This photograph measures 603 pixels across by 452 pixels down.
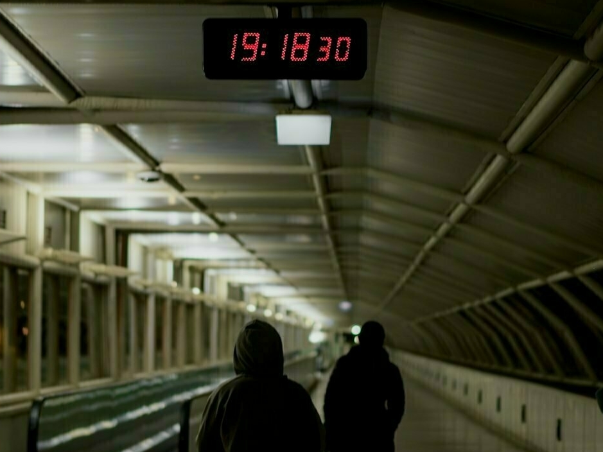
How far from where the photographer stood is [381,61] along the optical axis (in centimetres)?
975

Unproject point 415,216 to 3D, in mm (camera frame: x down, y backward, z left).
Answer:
(-148, -18144, -1802)

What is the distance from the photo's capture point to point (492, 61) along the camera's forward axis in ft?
29.0

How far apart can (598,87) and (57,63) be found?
4614 mm

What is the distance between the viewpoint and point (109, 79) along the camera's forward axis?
10.6m

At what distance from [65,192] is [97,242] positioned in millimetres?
4493

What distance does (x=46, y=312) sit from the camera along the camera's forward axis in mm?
19937

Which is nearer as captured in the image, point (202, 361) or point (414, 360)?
point (202, 361)

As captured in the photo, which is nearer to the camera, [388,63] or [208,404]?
[208,404]

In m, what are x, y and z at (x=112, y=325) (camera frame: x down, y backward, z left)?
(1.99, -22.80, 3.77)

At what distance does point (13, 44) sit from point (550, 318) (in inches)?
496

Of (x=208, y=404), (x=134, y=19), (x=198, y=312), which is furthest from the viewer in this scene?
(x=198, y=312)

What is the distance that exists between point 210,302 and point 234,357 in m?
30.3

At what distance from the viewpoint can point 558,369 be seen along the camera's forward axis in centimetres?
2183

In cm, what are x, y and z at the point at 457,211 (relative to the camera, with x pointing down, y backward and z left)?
(-20, -1585, -216)

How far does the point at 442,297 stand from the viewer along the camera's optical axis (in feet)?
97.0

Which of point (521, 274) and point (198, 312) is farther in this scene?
point (198, 312)

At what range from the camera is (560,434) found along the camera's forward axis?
1339cm

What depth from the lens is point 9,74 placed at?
1056 centimetres

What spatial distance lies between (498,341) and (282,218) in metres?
9.17

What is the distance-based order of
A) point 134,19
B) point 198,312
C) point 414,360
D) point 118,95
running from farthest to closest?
point 414,360 → point 198,312 → point 118,95 → point 134,19

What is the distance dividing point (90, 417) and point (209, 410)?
22.0 feet

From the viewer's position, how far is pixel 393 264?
87.3 feet
